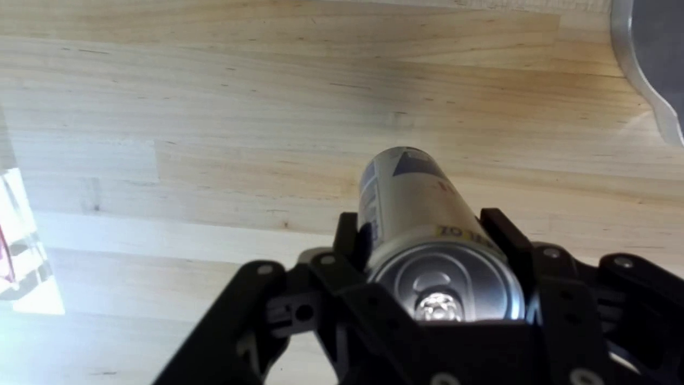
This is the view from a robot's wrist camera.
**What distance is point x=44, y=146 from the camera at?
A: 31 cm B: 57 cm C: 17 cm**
A

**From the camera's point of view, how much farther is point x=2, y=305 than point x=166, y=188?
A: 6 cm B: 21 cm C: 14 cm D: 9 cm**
A

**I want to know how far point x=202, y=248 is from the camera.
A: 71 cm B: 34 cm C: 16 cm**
B

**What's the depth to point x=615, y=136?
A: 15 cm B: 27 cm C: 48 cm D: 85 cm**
B

